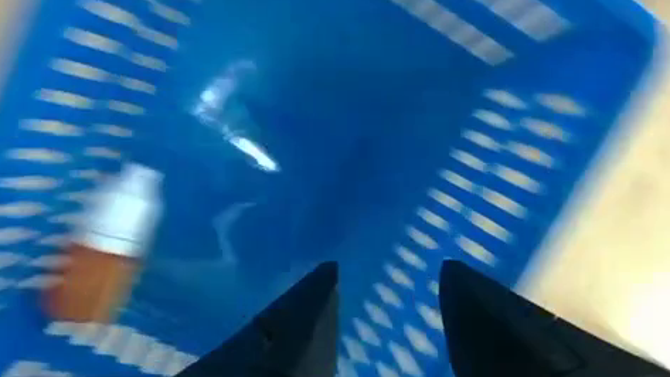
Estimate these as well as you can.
(1) What is the distance between the camera and the white cap seen at column 104, row 245 in centimeters? Roughly is fine.
Solution: Roughly 14 centimeters from the viewpoint.
(2) How far apart are the white cap seen at column 104, row 245 and the spot at pixel column 204, row 97 in real space, point to point in centimeters? Roughly is fine.
Solution: I'd say 6 centimeters.
(3) Camera distance of the spot at pixel column 204, row 97 in centimeters? Roughly is fine.
Solution: That's 14 centimeters.
(4) Say how far the spot at pixel column 108, row 233 is from the spot at pixel column 3, row 338. Give it in centimeters. Roughly is fine.
Solution: approx 4 centimeters
